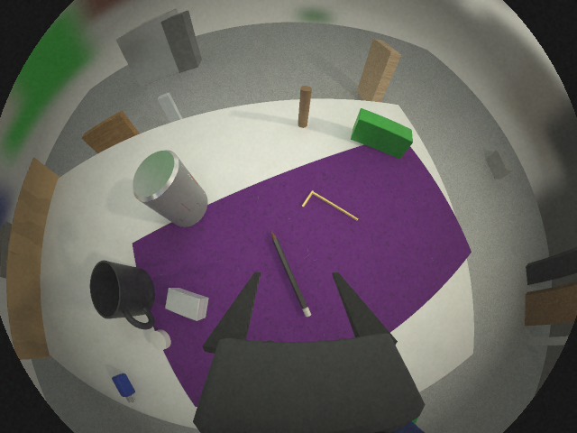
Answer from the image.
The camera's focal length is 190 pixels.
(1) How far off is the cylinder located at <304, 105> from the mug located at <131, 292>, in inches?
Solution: 16
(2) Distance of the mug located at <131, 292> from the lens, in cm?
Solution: 18
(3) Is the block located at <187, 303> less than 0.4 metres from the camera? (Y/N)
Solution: Y
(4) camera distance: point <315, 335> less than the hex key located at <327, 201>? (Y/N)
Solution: Y
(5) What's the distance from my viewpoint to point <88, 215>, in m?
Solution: 0.28
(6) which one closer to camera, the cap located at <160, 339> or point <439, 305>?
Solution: cap located at <160, 339>
